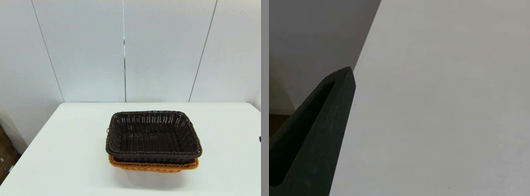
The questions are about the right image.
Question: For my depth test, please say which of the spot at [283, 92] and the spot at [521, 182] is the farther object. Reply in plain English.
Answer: The spot at [283, 92], I'd say.

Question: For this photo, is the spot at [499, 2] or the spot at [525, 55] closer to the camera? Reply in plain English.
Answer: It's the spot at [525, 55].

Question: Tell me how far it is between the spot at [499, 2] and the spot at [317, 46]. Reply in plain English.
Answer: It comes to 57.2 cm.

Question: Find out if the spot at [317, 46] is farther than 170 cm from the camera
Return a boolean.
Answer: False

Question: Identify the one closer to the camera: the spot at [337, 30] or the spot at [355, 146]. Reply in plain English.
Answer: The nearer one is the spot at [355, 146].

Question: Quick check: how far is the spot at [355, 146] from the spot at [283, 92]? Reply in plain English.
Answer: Just about 86.0 cm.

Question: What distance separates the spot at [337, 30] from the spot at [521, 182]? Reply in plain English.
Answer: Roughly 69.1 cm.

